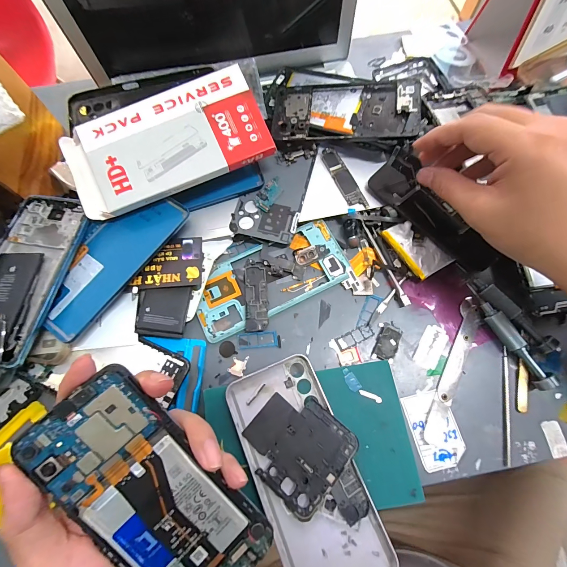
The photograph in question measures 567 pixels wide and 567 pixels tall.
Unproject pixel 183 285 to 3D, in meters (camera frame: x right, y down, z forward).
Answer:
(-0.098, 0.002, 0.279)

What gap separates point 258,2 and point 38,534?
1.945 ft

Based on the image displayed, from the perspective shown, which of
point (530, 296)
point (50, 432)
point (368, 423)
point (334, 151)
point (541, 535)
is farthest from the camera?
point (541, 535)

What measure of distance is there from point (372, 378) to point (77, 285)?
0.937 ft

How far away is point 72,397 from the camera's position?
0.564ft

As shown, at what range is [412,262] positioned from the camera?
288mm

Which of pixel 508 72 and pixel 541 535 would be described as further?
pixel 541 535

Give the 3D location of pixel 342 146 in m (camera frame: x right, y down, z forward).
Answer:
(0.067, -0.155, 0.323)

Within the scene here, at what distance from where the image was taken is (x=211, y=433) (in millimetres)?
189

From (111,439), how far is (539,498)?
1.872 ft

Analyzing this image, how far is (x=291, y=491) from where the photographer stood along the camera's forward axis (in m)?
0.222

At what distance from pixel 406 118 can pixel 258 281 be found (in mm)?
235

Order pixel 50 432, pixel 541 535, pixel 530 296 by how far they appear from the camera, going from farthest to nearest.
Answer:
pixel 541 535 → pixel 530 296 → pixel 50 432

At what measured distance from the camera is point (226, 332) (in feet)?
0.916

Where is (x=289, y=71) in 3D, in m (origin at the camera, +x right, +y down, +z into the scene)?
(0.007, -0.260, 0.349)

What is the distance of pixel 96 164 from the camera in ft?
0.912

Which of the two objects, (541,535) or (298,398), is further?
(541,535)

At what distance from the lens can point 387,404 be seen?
0.794 ft

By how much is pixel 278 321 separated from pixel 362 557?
190 millimetres

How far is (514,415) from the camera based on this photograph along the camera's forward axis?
249 millimetres

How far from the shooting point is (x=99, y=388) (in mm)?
176

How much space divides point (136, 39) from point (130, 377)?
417 millimetres

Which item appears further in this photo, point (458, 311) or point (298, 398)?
point (458, 311)
